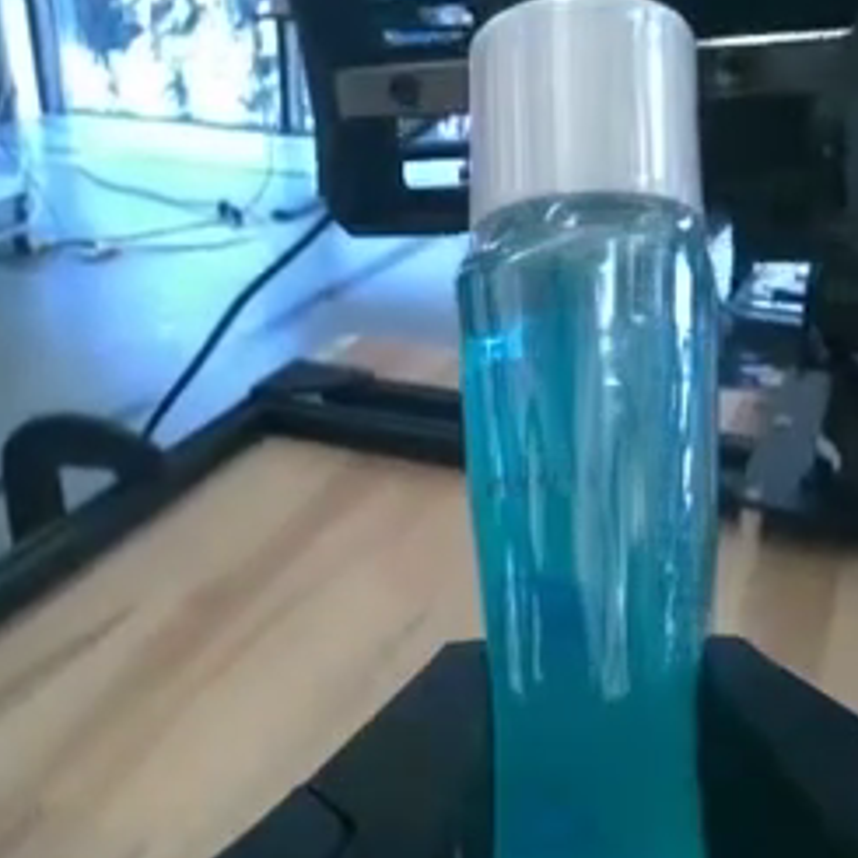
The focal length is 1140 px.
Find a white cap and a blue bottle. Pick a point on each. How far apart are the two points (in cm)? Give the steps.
White cap: at (583, 57), depth ≈ 10.5 cm
Blue bottle: at (583, 285), depth ≈ 10.0 cm
Gap in the image plane ≈ 2.2 cm
Depth gap = 10.5 - 10.0 = 0.5 cm
Distance = sqrt(gap in the image plane^2 + depth gap^2) = sqrt(2.2^2 + 0.5^2) = 2.3 cm
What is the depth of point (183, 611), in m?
0.54
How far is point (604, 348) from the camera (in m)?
0.10
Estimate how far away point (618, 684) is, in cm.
9.7
